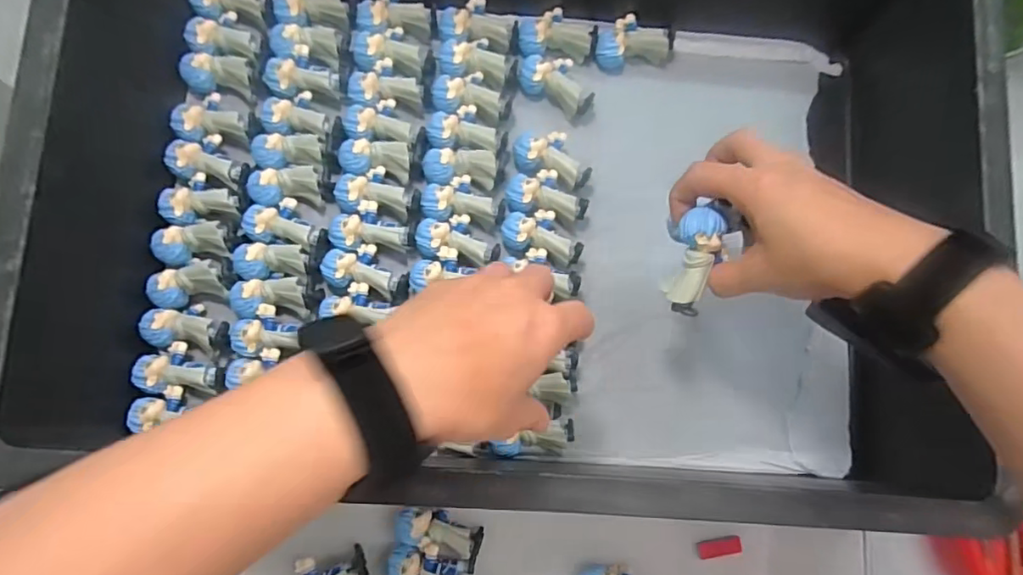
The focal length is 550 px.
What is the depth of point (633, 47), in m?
0.435
